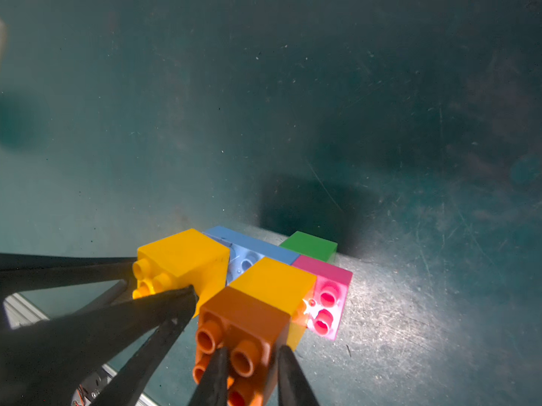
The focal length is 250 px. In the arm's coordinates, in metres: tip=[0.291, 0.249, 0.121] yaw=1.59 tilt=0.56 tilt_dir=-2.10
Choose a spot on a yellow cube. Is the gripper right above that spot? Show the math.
Yellow cube: pixel (276, 283)
Where the gripper would land: (246, 363)
Error right in the picture ≈ 0.001 m
Error up in the picture ≈ 0.021 m
Picture right, in the arm's axes = (cos(yaw), sin(yaw)) = (cos(1.59), sin(1.59)) = (-0.019, 1.000)
Picture up, in the arm's axes = (-sin(yaw), cos(yaw)) = (-1.000, -0.019)
Move = error right × picture right + error up × picture up = 0.001 × (-0.019, 1.000) + 0.021 × (-1.000, -0.019) = (-0.021, 0.001) m
New position = tip + move = (0.291, 0.249) + (-0.021, 0.001) = (0.270, 0.250) m
Length of the move = √((-0.021)² + 0.001²) = 0.021 m
Lined up (within 0.02 m)? 0.021 ≥ 0.02, so no
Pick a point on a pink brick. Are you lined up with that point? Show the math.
Pink brick: pixel (327, 305)
Where the gripper would land: (246, 363)
Error right in the picture ≈ 0.020 m
Error up in the picture ≈ 0.006 m
Picture right, in the arm's axes = (cos(yaw), sin(yaw)) = (cos(1.59), sin(1.59)) = (-0.019, 1.000)
Picture up, in the arm's axes = (-sin(yaw), cos(yaw)) = (-1.000, -0.019)
Move = error right × picture right + error up × picture up = 0.020 × (-0.019, 1.000) + 0.006 × (-1.000, -0.019) = (-0.006, 0.020) m
New position = tip + move = (0.291, 0.249) + (-0.006, 0.020) = (0.285, 0.269) m
Length of the move = √((-0.006)² + 0.020²) = 0.021 m
Lined up (within 0.02 m)? 0.021 ≥ 0.02, so no
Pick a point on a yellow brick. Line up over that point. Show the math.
Yellow brick: pixel (185, 260)
Where the gripper would land: (246, 363)
Error right in the picture ≈ -0.047 m
Error up in the picture ≈ 0.025 m
Picture right, in the arm's axes = (cos(yaw), sin(yaw)) = (cos(1.59), sin(1.59)) = (-0.019, 1.000)
Picture up, in the arm's axes = (-sin(yaw), cos(yaw)) = (-1.000, -0.019)
Move = error right × picture right + error up × picture up = -0.047 × (-0.019, 1.000) + 0.025 × (-1.000, -0.019) = (-0.024, -0.047) m
New position = tip + move = (0.291, 0.249) + (-0.024, -0.047) = (0.267, 0.202) m
Length of the move = √((-0.024)² + (-0.047)²) = 0.053 m
Lined up already (within 0.02 m)? 0.053 ≥ 0.02, so no
